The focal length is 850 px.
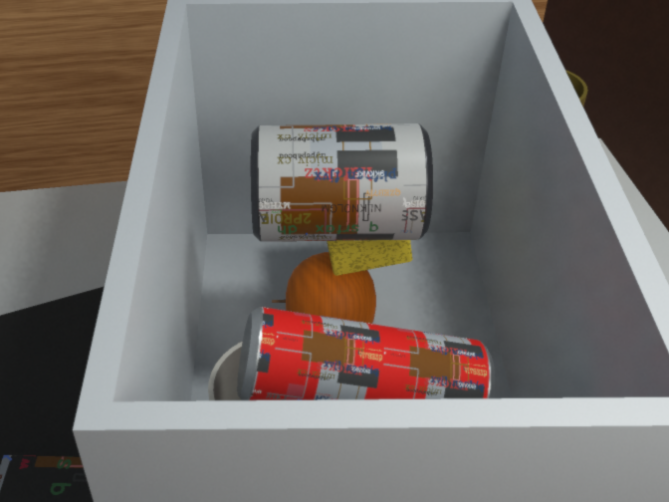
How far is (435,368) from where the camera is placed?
0.452 m

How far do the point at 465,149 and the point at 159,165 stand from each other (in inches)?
12.13

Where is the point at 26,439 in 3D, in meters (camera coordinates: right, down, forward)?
(-0.215, 0.132, 0.581)

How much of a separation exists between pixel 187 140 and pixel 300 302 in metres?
0.141

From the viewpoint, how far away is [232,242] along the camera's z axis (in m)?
0.737

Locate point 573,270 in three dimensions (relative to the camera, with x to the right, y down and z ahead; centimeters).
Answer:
(13.5, 1.1, 48.7)

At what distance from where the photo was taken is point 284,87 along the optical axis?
2.126 feet

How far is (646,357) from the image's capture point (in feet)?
1.281

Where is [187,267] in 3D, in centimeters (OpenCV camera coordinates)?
(-10.4, 1.2, 59.5)

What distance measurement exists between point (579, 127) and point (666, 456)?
0.683 feet

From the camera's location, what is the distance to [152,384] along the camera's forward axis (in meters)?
0.438

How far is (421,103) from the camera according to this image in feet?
2.179

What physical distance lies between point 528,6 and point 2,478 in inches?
18.74

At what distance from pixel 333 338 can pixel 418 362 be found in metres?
0.047

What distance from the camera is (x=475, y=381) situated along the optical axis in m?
0.455

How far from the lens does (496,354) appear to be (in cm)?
65.2

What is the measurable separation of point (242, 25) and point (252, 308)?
220 mm

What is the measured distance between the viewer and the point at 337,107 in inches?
26.09
